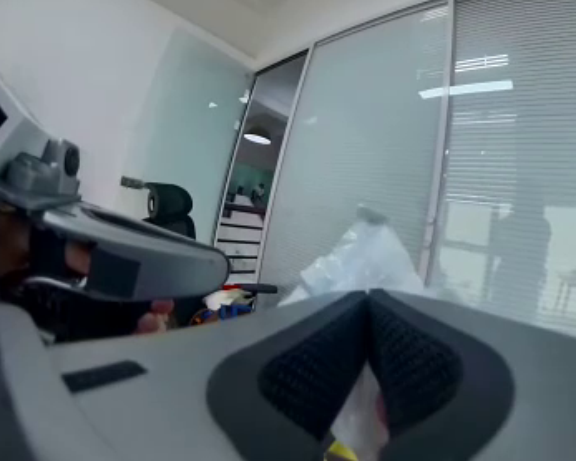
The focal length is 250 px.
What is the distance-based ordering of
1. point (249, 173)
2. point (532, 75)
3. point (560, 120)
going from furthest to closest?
point (249, 173) > point (532, 75) > point (560, 120)

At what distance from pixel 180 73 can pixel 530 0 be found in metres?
2.401

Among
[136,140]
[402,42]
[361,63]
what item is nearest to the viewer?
[402,42]

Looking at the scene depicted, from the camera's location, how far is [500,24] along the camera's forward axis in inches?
21.57

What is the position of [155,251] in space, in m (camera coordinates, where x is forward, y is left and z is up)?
(0.122, 0.063, -0.011)

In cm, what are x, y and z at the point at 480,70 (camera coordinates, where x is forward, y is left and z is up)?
(65.4, -74.5, 61.7)

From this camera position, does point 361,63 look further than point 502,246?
Yes

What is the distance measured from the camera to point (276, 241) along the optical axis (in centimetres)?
158.0

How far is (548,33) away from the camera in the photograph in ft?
1.318

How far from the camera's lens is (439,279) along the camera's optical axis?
82.6 centimetres

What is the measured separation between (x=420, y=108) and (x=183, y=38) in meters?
2.034

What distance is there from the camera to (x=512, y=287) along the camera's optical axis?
2.021 feet

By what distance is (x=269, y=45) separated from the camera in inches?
79.27

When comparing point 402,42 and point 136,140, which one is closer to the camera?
point 402,42

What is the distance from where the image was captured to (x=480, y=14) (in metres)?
0.608

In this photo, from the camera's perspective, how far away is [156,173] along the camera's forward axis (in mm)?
1958

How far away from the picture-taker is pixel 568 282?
1.543ft

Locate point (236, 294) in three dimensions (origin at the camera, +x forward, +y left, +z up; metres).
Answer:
(1.161, 0.228, -0.281)

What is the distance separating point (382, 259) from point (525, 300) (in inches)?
33.49

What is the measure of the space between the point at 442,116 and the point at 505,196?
41.4 centimetres

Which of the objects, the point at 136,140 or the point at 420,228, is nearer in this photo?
the point at 420,228

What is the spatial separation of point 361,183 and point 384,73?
59.2 centimetres

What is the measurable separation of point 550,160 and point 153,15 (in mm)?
2718
